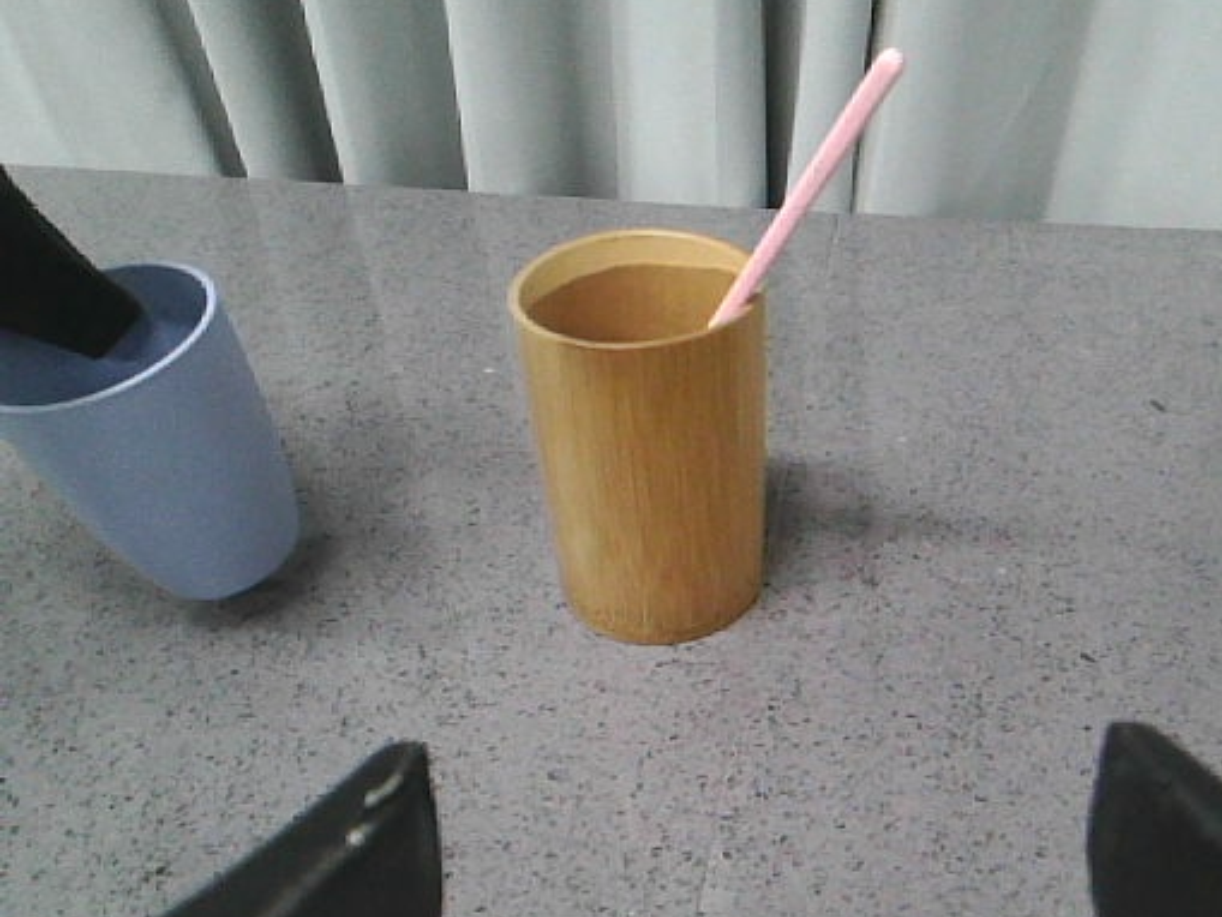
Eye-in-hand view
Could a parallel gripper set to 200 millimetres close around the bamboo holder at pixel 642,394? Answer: yes
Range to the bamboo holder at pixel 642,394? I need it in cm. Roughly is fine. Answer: Approximately 36 centimetres.
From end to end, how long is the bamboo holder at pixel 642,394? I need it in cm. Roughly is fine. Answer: 15 centimetres.
